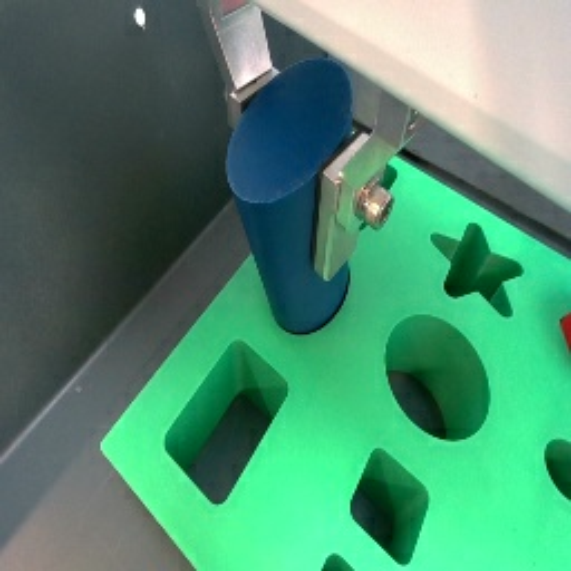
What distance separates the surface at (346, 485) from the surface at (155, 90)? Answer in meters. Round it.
around 0.20 m
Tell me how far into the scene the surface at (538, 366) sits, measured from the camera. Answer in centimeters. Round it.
around 18 cm
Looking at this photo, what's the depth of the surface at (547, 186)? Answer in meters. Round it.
around 0.07 m
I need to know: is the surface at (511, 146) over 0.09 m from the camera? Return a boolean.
false
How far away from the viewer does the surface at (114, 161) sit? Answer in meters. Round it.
around 0.20 m
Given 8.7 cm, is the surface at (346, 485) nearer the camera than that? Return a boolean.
false
